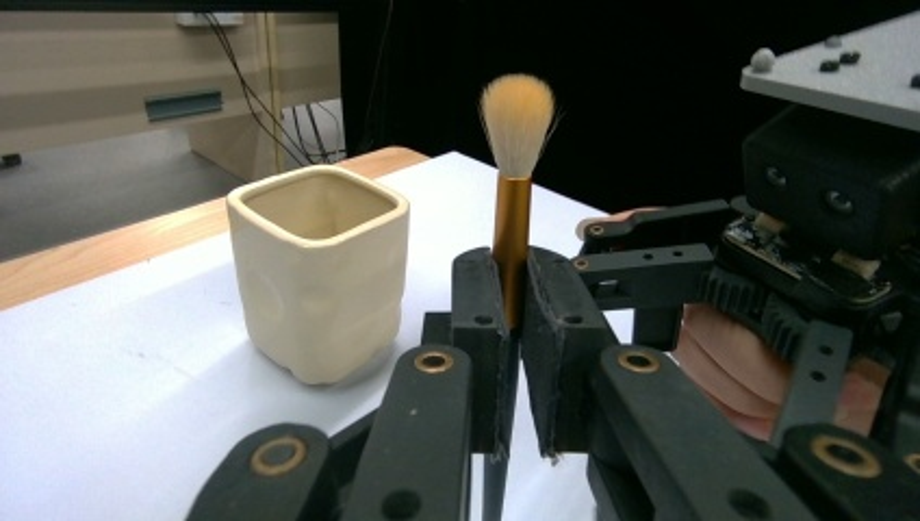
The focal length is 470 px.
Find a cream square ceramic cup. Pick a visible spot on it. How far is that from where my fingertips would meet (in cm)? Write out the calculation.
Where the fingertips would meet: pixel (500, 292), depth ≈ 11.4 cm
Cream square ceramic cup: pixel (317, 218), depth ≈ 31.3 cm
Forward = object depth - fingertip depth = 31.3 - 11.4 = 19.9 cm
Right of the fingertips ≈ -10.5 cm
Down from the fingertips ≈ -3.6 cm
Straight-line distance = √(forward² + right² + down²) = √(19.9² + (-10.5)² + (-3.6)²) = 22.8 cm
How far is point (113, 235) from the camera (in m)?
0.422
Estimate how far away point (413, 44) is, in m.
1.331
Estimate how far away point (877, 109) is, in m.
0.120
